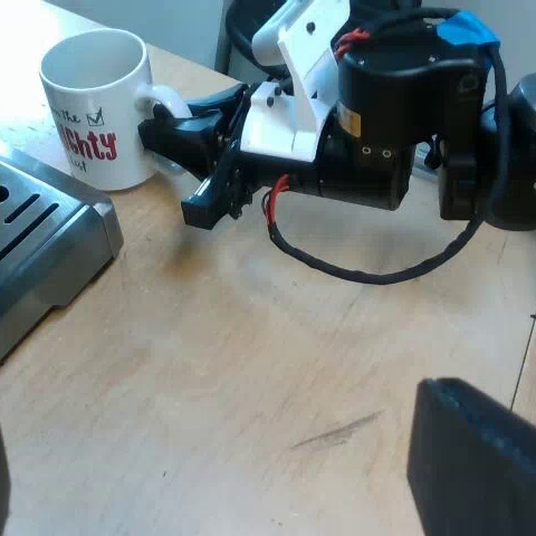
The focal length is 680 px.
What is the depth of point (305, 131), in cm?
40.3
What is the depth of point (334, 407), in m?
0.441
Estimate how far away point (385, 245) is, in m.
0.543
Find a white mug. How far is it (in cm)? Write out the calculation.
Pixel: (93, 106)
Endpoints: (90, 31), (145, 180)
Size in the image = √((145 - 90)² + (180 - 31)²) = 159 px
True size ≈ 11.7 cm
Distance = focal length × true size / size in the image = 680 × 11.7 / 159 = 50.0 cm
